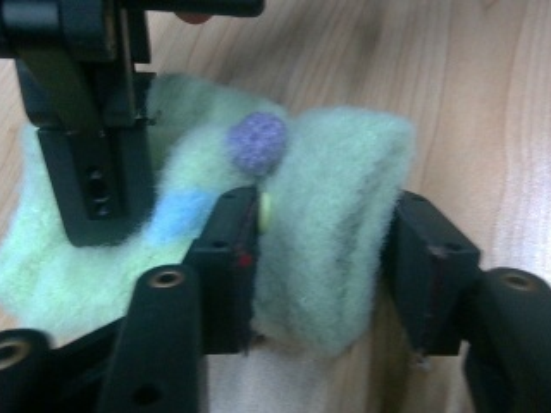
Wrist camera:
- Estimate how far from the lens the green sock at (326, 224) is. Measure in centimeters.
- Around 8.2cm.
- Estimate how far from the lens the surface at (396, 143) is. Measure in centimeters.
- Around 8.8cm.
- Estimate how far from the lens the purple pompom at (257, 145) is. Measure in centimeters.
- Around 9.5cm.
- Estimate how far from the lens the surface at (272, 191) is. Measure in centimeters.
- Around 9.4cm.
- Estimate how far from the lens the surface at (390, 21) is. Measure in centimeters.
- Around 14.3cm.
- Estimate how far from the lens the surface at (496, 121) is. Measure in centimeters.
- Around 11.2cm.
